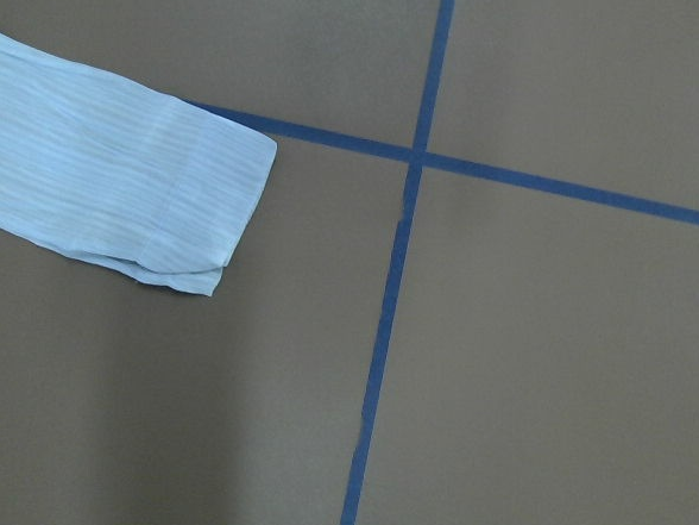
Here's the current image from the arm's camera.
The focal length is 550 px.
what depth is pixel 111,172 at About 14.3 inches from the camera.
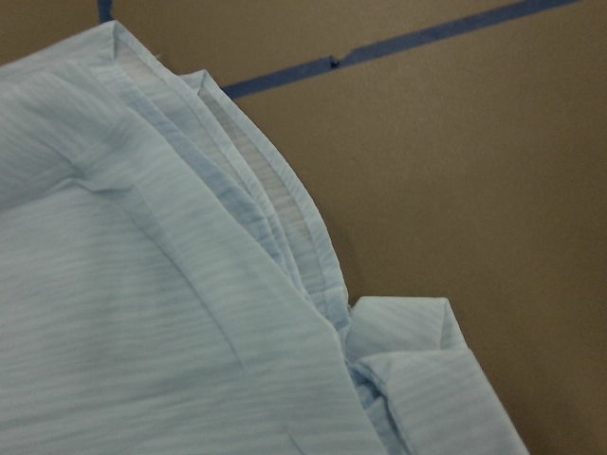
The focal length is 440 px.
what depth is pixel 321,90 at About 9.4 inches from the camera.
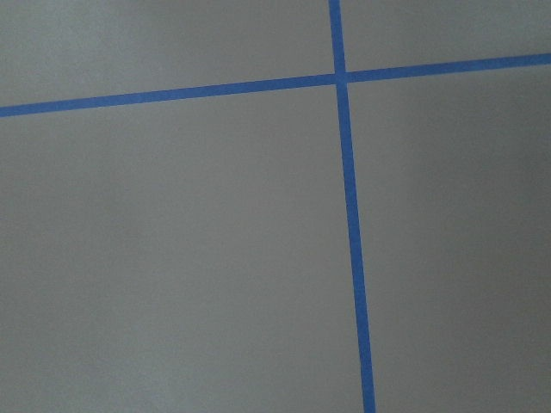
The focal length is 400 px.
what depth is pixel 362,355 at About 13.7 inches from the camera.
